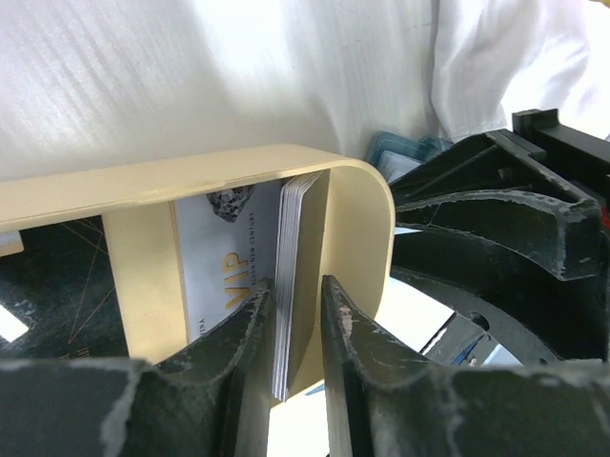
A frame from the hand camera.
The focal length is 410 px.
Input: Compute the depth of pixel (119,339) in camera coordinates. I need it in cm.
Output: 15.3cm from the camera.
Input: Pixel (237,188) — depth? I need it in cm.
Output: Looks like 16.0cm.
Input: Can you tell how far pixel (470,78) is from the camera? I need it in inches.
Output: Its depth is about 8.8in.
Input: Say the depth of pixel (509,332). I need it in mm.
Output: Pixel (509,332) sits about 152mm away.
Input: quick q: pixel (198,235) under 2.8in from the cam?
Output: No.
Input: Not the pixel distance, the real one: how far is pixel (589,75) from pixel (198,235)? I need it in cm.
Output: I'd say 25.7cm.
